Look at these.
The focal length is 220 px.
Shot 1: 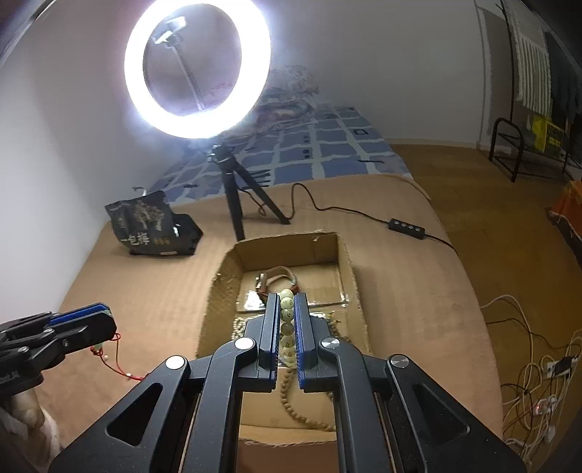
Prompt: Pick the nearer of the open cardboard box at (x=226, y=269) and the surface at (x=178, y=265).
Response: the open cardboard box at (x=226, y=269)

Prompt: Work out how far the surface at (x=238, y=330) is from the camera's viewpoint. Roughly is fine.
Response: 28 cm

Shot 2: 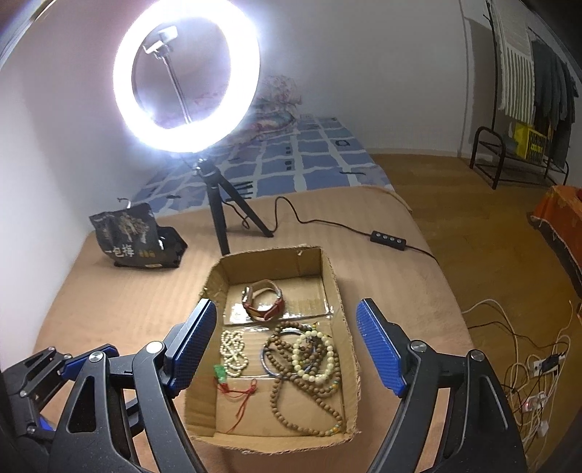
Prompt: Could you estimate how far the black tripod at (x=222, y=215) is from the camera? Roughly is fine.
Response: 36 cm

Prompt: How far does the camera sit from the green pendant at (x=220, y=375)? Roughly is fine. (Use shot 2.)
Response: 24 cm

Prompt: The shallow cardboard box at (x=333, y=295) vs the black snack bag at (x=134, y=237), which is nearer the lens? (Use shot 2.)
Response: the shallow cardboard box

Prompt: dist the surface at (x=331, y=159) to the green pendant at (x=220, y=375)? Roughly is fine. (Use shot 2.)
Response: 72 cm

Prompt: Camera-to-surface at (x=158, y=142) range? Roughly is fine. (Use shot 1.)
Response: 90 cm

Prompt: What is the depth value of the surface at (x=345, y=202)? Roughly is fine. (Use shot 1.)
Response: 45 cm

